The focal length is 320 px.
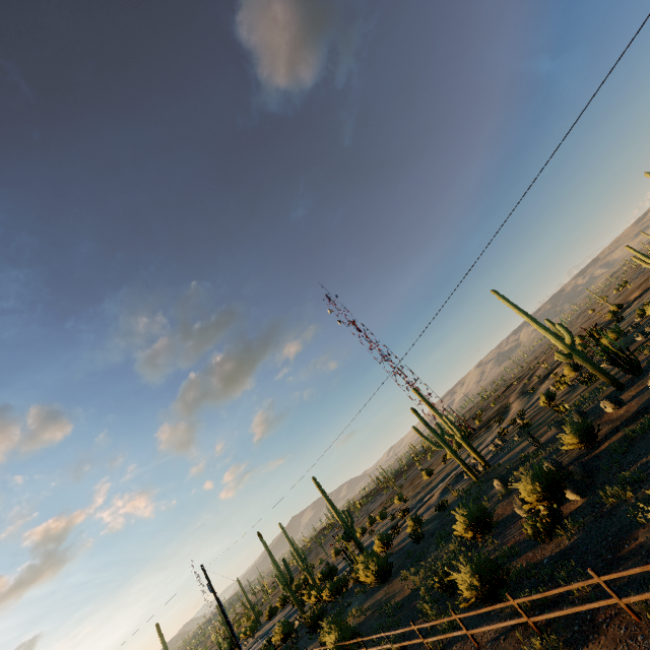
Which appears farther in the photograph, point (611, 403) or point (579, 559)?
point (611, 403)

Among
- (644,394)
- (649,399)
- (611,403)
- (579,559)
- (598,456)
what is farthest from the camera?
(611,403)

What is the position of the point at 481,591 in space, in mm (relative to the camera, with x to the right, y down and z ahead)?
(5213, 8857, 10797)

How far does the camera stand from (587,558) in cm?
954

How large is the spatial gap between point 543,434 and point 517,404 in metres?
45.7

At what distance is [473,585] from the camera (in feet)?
35.8

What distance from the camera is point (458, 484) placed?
34531 millimetres

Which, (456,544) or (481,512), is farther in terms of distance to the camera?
(456,544)

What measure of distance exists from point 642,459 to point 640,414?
559 centimetres

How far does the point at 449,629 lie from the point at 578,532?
5557 millimetres

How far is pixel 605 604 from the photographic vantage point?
6.77 meters

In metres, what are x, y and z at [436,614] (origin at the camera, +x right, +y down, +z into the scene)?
(4.63, 12.07, 13.53)

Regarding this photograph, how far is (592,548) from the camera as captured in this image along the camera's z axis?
9.66 m

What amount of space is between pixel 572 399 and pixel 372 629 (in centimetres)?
2594

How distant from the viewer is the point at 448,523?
24641 mm

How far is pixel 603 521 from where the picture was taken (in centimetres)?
1052

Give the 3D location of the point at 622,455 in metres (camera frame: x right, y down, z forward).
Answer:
(12.61, 5.54, 13.80)

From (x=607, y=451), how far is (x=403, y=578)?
14.0 metres

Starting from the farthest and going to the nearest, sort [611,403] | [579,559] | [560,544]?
[611,403]
[560,544]
[579,559]

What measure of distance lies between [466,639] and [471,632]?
4.20ft

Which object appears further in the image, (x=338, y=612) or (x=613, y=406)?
(x=338, y=612)

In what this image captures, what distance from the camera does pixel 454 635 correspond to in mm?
10164

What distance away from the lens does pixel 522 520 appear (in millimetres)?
15469
